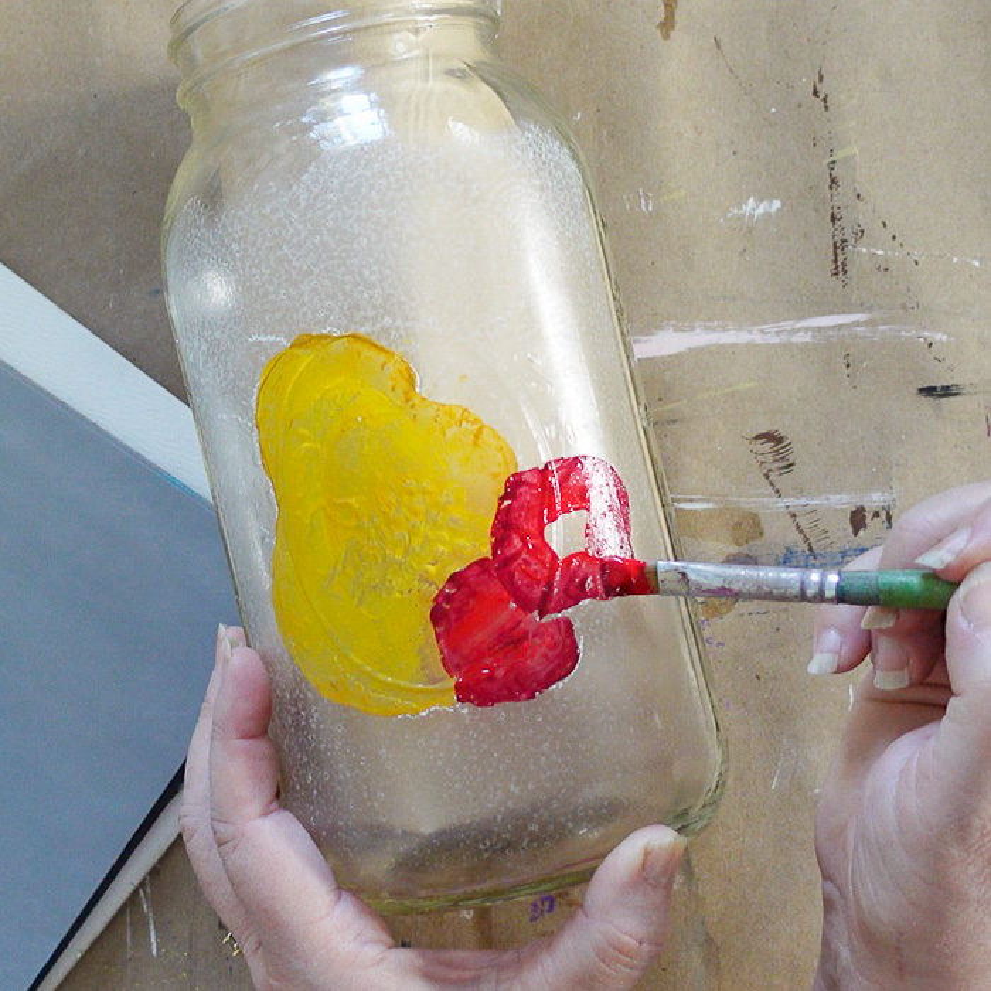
How long is the red painted shape at (535, 583) physically?
[A] 3 centimeters
[B] 6 centimeters
[B] 6 centimeters
In this image, is the yellow painted shape at (370, 516) narrower than 2 centimeters?
[A] Yes
[B] No
[B] No
Is the breadth of the red painted shape at (535, 583) smaller than 2 centimeters?
[A] Yes
[B] No
[B] No
What does the yellow painted shape at (370, 516) measure lengthwise?
[A] 8 centimeters
[B] 6 centimeters
[C] 4 centimeters
[A] 8 centimeters
